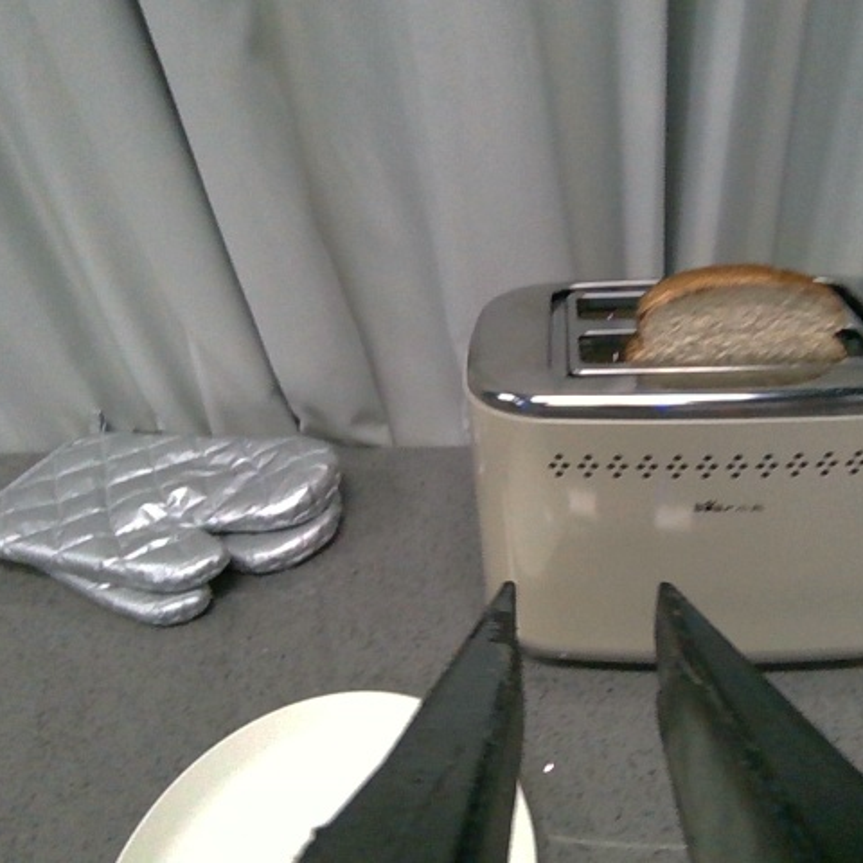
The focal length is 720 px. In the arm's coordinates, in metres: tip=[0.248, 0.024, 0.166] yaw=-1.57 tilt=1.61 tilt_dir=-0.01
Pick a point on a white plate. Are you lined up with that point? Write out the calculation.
White plate: pixel (281, 777)
Spot straight below the gripper: below the picture
Offset right in the picture ≈ -0.137 m
Offset up in the picture ≈ 0.154 m
Picture right, in the arm's axes = (cos(yaw), sin(yaw)) = (cos(-1.57), sin(-1.57)) = (0.001, -1.000)
Picture up, in the arm's axes = (-sin(yaw), cos(yaw)) = (1.000, 0.001)
Move = offset right * picture right + offset up * picture up = -0.137 * (0.001, -1.000) + 0.154 * (1.000, 0.001) = (0.154, 0.137) m
New position = tip + move = (0.248, 0.024) + (0.154, 0.137) = (0.402, 0.161) m
Length of the move = sqrt(0.154^2 + 0.137^2) = 0.206 m
Lined up (within 0.02 m)? 0.206 >= 0.02, so no
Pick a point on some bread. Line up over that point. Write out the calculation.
Bread: pixel (745, 313)
Spot straight below the gripper: below the picture
Offset right in the picture ≈ 0.098 m
Offset up in the picture ≈ 0.241 m
Picture right, in the arm's axes = (cos(yaw), sin(yaw)) = (cos(-1.57), sin(-1.57)) = (0.001, -1.000)
Picture up, in the arm's axes = (-sin(yaw), cos(yaw)) = (1.000, 0.001)
Move = offset right * picture right + offset up * picture up = 0.098 * (0.001, -1.000) + 0.241 * (1.000, 0.001) = (0.241, -0.098) m
New position = tip + move = (0.248, 0.024) + (0.241, -0.098) = (0.489, -0.074) m
Length of the move = sqrt(0.241^2 + (-0.098)^2) = 0.260 m
Lined up before the move (within 0.02 m)? 0.260 >= 0.02, so no
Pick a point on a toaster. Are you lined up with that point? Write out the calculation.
Toaster: pixel (788, 493)
Spot straight below the gripper: below the picture
Offset right in the picture ≈ 0.113 m
Offset up in the picture ≈ 0.202 m
Picture right, in the arm's axes = (cos(yaw), sin(yaw)) = (cos(-1.57), sin(-1.57)) = (0.001, -1.000)
Picture up, in the arm's axes = (-sin(yaw), cos(yaw)) = (1.000, 0.001)
Move = offset right * picture right + offset up * picture up = 0.113 * (0.001, -1.000) + 0.202 * (1.000, 0.001) = (0.202, -0.113) m
New position = tip + move = (0.248, 0.024) + (0.202, -0.113) = (0.450, -0.089) m
Length of the move = sqrt(0.202^2 + (-0.113)^2) = 0.231 m
Lined up (within 0.02 m)? 0.231 >= 0.02, so no
